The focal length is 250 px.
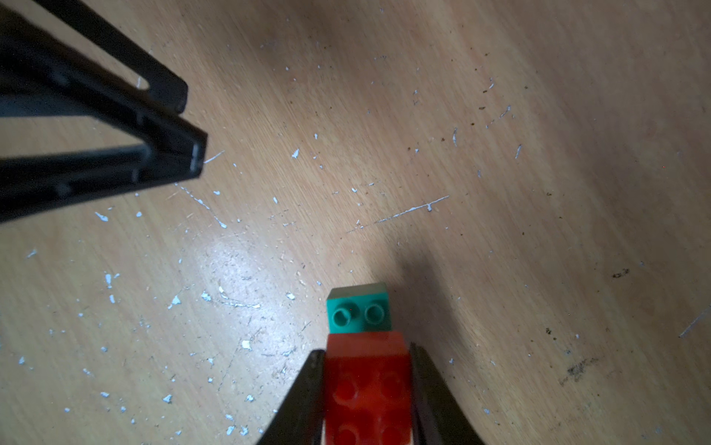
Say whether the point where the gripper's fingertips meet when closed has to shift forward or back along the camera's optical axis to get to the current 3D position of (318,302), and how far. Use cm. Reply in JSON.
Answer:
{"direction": "forward", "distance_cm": 10.5}

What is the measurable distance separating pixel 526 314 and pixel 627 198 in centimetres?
11.3

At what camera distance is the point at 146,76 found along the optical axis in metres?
0.108

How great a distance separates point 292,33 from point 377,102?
85 mm

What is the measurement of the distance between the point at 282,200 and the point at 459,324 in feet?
0.548

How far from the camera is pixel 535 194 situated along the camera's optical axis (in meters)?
0.193

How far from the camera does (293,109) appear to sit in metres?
0.198

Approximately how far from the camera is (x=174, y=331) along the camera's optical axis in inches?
8.09

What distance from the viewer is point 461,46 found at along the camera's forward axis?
0.633 ft

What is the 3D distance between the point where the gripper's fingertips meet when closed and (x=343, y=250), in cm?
10.8

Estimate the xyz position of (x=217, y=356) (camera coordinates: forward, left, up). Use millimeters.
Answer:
(204, 116, -104)

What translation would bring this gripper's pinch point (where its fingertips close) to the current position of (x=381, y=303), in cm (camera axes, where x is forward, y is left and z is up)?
(1.5, -1.0, 1.6)

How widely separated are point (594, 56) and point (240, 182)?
291mm

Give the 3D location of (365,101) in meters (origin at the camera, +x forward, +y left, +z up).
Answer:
(0.196, -0.006, 0.088)

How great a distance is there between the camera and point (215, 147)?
20.1 cm

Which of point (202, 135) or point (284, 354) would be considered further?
point (284, 354)

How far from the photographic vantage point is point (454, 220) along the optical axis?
0.195 m

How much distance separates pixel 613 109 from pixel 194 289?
0.355m

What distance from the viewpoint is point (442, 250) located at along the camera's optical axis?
0.195 metres

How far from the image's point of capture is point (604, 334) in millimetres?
192

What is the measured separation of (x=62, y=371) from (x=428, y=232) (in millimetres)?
324

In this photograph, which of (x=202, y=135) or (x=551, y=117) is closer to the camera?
(x=202, y=135)

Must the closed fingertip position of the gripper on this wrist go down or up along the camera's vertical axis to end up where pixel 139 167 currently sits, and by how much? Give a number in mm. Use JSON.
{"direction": "up", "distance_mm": 65}

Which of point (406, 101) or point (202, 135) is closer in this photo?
point (202, 135)

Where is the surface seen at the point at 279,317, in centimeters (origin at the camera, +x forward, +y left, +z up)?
(20.1, 6.3, -7.3)
